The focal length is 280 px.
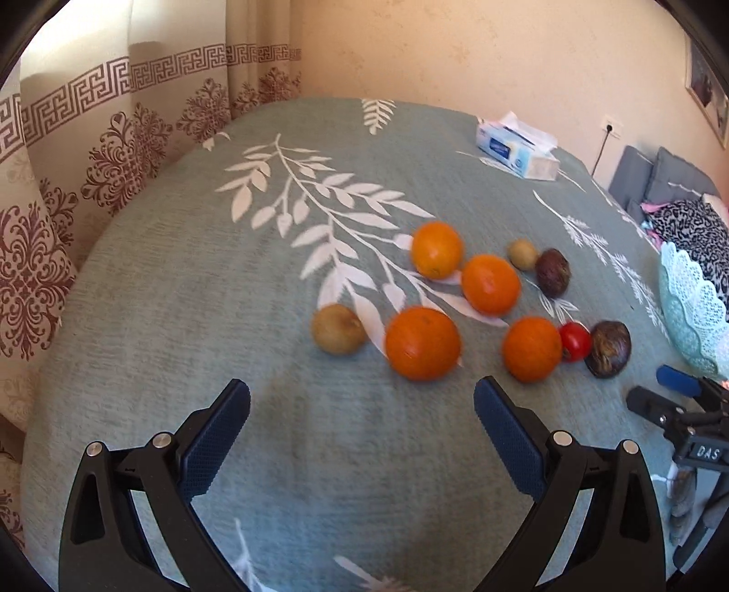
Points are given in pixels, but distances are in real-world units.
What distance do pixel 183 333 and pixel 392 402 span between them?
125 millimetres

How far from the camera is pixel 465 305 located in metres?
0.18

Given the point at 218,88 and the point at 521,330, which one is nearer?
the point at 521,330

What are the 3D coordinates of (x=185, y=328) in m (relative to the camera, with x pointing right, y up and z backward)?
(-0.106, -0.016, -0.144)

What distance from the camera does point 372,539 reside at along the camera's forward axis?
0.287 feet

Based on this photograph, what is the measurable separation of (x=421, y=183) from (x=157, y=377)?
11.53 inches

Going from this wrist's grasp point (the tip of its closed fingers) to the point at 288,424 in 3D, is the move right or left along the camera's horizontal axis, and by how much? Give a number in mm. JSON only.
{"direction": "left", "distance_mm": 34}

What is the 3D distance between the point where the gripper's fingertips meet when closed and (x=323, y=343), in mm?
25

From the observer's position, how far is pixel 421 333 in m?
0.13

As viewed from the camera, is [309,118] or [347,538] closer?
[347,538]

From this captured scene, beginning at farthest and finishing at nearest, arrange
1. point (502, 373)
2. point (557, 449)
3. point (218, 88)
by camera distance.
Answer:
point (218, 88) → point (502, 373) → point (557, 449)

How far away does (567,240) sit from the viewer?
25.0 cm

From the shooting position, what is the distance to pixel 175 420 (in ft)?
0.36

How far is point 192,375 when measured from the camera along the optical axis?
0.417 feet

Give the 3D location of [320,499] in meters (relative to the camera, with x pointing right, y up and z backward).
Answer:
(-0.018, -0.086, -0.099)

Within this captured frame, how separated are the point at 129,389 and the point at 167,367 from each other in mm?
28

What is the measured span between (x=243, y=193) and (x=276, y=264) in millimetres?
106

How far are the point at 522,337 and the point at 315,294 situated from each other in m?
0.13

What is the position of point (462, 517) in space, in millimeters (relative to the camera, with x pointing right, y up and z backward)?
(46, -100, -94)

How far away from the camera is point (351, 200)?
24.9 cm

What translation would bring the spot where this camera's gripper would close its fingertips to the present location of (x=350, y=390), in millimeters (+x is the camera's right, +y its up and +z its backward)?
(-5, -10, -5)

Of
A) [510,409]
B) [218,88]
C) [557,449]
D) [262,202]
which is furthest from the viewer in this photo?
[218,88]

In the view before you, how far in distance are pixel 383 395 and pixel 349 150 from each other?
306mm

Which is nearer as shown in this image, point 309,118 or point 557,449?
point 557,449

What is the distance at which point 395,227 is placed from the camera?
0.23 metres

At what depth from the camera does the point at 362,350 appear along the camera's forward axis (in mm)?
151

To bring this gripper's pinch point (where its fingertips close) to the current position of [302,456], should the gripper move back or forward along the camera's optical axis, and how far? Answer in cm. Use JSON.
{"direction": "back", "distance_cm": 1.9}
